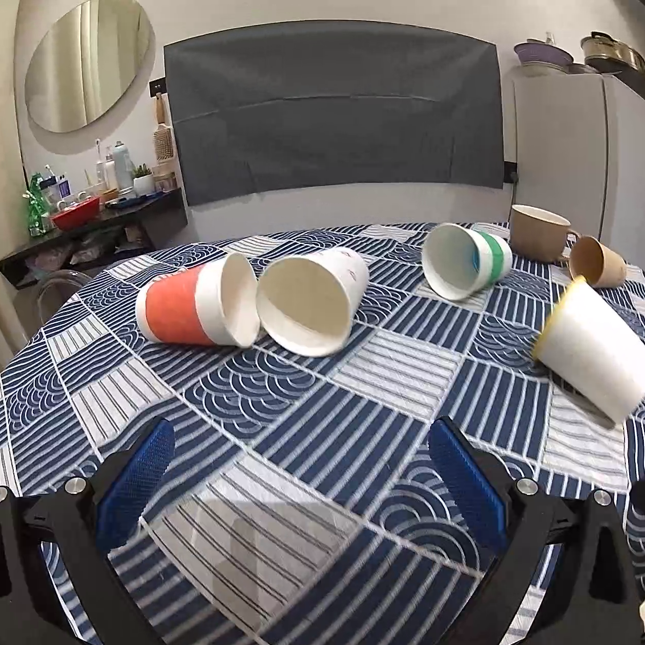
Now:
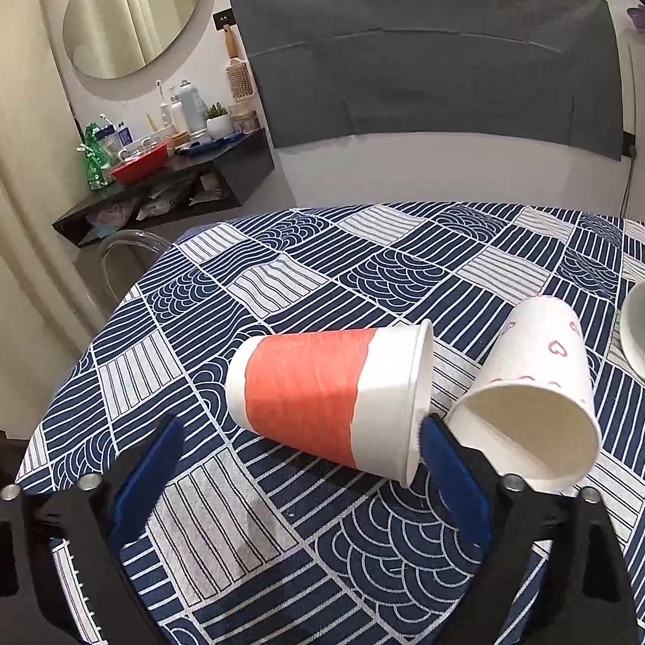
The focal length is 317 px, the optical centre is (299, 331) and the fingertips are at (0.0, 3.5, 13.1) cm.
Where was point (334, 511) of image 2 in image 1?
[197, 375]
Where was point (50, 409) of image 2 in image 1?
[8, 368]
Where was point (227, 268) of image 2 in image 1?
[142, 279]
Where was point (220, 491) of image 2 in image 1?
[128, 378]
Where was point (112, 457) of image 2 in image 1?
[56, 380]
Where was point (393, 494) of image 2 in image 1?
[234, 363]
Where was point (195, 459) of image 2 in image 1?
[113, 367]
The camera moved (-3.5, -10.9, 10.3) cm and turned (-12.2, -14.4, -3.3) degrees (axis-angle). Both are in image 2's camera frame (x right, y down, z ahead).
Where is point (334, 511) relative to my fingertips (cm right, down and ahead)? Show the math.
Match in image 1: (197, 375)
Lens distortion: too large to triangulate
Depth ≈ 13.7 cm
Right of the camera ≈ 1.8 cm
Down from the camera ≈ 8.8 cm
Offset = (right, down, depth) - fingertips = (1.8, 8.8, 13.7) - (0.0, 3.5, 13.1) = (1.8, 5.3, 0.6) cm
Is that point where the fingertips would close? no
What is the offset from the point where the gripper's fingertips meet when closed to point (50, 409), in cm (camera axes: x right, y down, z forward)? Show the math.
Match in image 1: (8, 368)
Lens distortion: too large to triangulate
Depth ≈ 22.1 cm
Right of the camera ≈ -23.2 cm
Down from the camera ≈ 7.3 cm
Offset = (right, down, depth) - fingertips = (-23.2, 7.3, 22.1) - (0.0, 3.5, 13.1) = (-23.2, 3.8, 9.0) cm
Is that point where the fingertips would close? no
